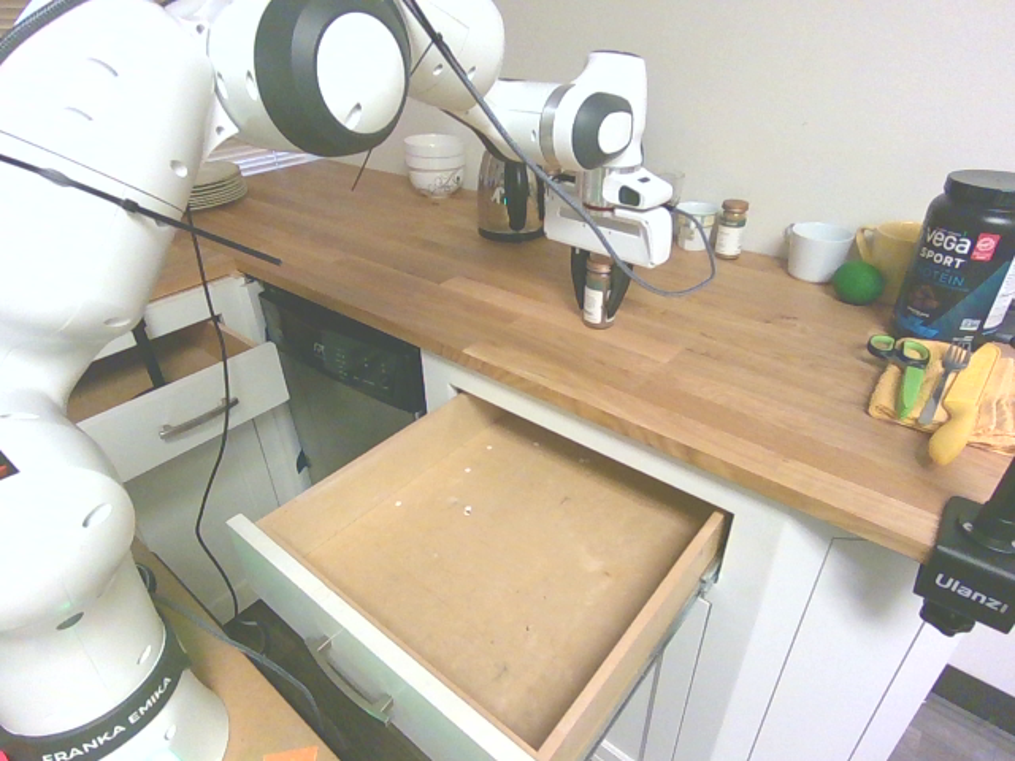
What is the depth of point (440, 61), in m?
0.498
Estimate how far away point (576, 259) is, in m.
0.912
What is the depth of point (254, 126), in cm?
41.1
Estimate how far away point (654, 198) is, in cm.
77.6
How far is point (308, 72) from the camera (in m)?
0.359
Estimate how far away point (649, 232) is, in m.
0.791
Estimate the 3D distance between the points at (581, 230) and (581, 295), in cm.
10.4
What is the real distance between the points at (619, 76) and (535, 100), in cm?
10.4
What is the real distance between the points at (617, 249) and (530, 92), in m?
0.234
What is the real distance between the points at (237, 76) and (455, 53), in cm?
18.8
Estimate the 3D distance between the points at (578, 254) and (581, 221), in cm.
5.3
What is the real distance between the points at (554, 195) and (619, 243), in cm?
12.6
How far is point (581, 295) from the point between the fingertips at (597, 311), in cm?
3.4
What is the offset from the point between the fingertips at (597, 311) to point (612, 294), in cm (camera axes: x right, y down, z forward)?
1.6, -2.0, -4.7
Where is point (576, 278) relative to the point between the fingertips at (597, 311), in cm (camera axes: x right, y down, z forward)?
-3.2, -4.9, -0.9
